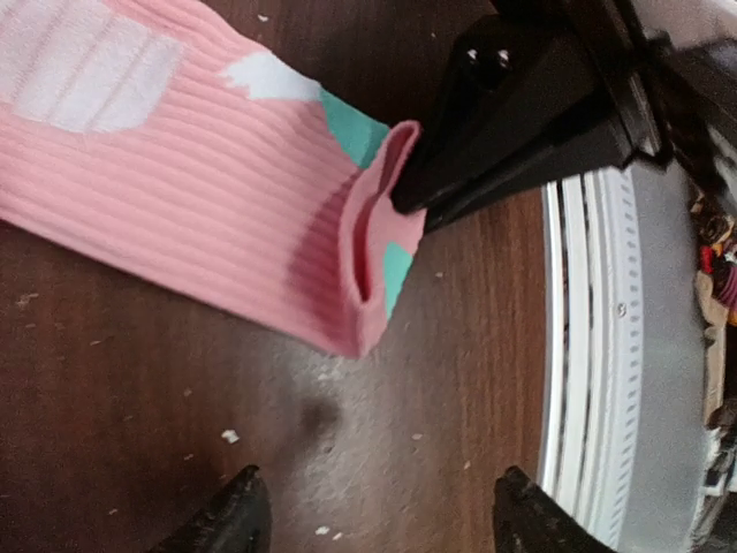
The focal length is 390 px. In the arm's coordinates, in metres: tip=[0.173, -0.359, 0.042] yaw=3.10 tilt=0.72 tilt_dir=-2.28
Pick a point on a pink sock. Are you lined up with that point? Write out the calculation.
Pink sock: at (167, 150)
Where the gripper would land if lowered vertically: (330, 451)
Offset right in the image: about -0.060 m
Offset up in the image: about 0.093 m
Image right, in the arm's axes = (cos(yaw), sin(yaw)) = (cos(3.10), sin(3.10)) = (-0.999, 0.042)
Image up, in the arm's axes = (-sin(yaw), cos(yaw)) = (-0.042, -0.999)
Move = offset right * image right + offset up * image up = -0.060 * (-0.999, 0.042) + 0.093 * (-0.042, -0.999) = (0.056, -0.095) m
New position = tip + move = (0.173, -0.359) + (0.056, -0.095) = (0.229, -0.454) m
Distance to move = sqrt(0.056^2 + (-0.095)^2) = 0.110 m
Lined up (within 0.02 m)? 0.110 >= 0.02, so no
